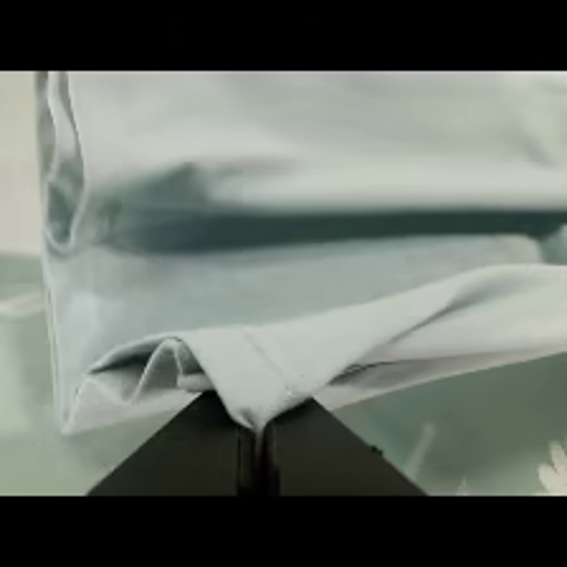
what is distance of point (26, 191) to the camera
23.7 cm.
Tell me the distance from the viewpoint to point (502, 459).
Around 39.6 cm.
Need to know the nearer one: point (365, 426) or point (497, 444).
Point (365, 426) is the nearer one.
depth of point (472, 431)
Close to 38.0 cm.
